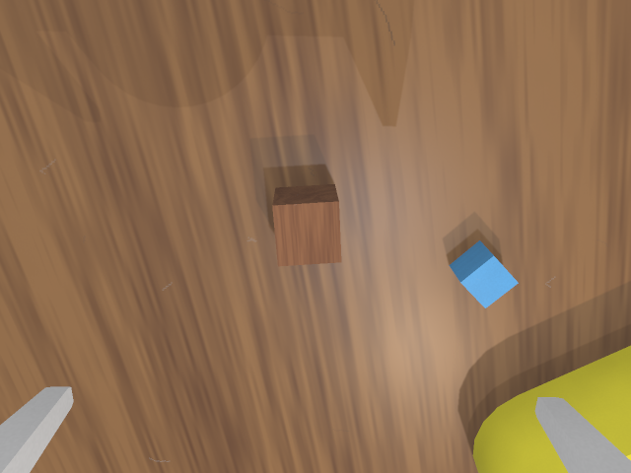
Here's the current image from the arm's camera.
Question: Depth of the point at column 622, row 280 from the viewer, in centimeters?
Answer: 25.4 cm

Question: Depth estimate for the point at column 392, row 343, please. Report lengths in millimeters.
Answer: 264 mm

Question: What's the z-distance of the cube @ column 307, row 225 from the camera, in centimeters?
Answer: 21.0 cm

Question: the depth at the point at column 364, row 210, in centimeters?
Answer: 23.7 cm

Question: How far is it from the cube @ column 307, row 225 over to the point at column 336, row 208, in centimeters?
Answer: 1.4 cm

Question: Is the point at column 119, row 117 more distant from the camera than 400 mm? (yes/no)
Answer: no

